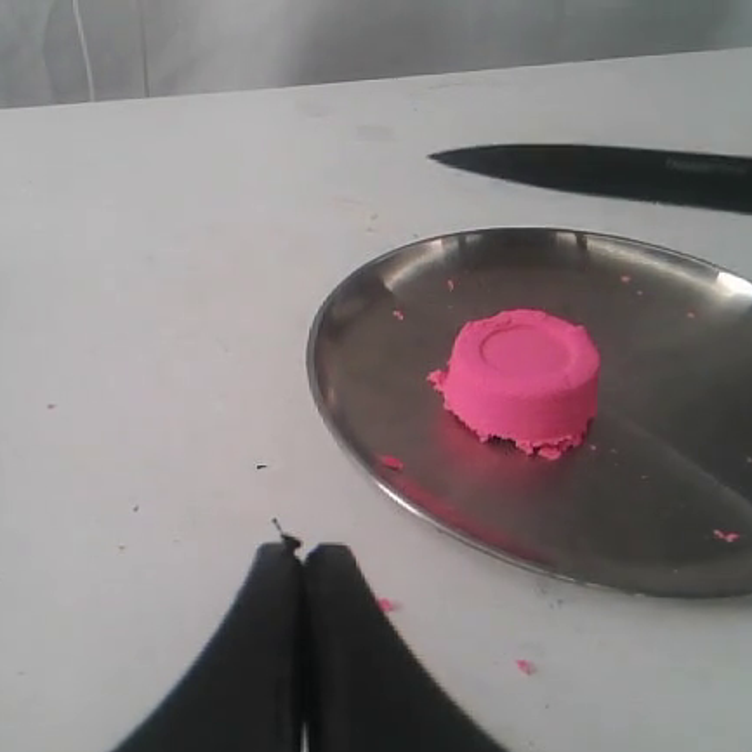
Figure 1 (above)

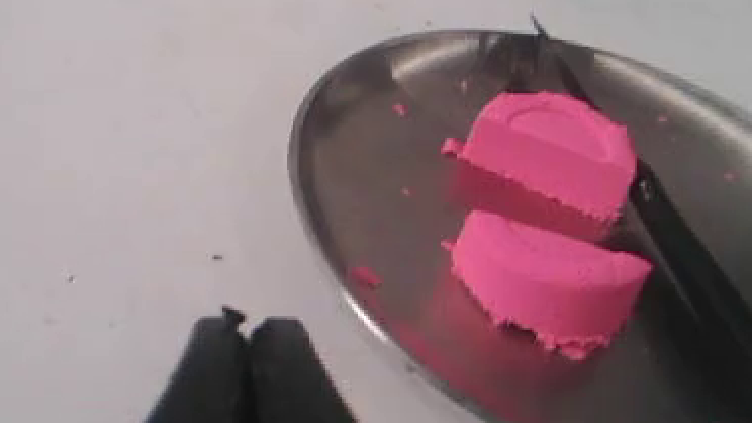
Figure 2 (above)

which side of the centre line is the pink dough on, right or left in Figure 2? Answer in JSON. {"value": "right"}
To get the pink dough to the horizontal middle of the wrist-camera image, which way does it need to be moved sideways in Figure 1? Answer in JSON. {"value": "left"}
